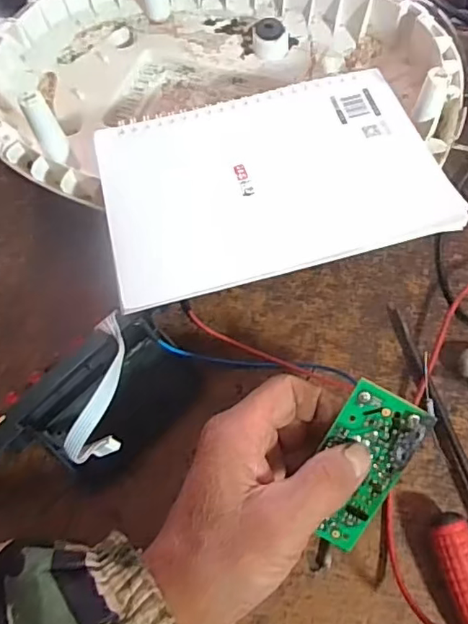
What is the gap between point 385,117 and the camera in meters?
0.361

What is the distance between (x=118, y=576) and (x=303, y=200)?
0.224 meters

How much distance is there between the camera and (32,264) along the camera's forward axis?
16.15 inches

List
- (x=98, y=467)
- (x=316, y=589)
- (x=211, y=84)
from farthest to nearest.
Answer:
1. (x=211, y=84)
2. (x=98, y=467)
3. (x=316, y=589)

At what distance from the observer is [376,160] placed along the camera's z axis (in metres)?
0.345

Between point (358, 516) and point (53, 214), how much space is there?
0.296 m

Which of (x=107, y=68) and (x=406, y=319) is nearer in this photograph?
(x=406, y=319)

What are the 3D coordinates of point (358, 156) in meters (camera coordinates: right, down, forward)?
(0.079, -0.098, 0.348)

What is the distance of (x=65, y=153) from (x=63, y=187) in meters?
0.037

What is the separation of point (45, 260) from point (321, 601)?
11.37 inches

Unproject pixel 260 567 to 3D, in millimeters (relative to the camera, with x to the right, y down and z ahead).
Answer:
(12, 109, 241)

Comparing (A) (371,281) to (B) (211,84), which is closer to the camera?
(A) (371,281)

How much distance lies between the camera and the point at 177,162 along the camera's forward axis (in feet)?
1.168

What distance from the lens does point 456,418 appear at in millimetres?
343

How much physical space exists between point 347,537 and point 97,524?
14.5 cm

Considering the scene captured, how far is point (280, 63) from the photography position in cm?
45.3

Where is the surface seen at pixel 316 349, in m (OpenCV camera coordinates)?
(0.054, 0.025, 0.368)

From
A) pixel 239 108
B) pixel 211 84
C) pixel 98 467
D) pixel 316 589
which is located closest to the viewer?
pixel 316 589

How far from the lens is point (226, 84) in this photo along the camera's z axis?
459 mm

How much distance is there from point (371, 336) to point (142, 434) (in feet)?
0.526

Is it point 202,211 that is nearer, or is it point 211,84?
point 202,211

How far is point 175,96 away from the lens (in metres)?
0.465

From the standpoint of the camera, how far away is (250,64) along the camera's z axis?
456mm
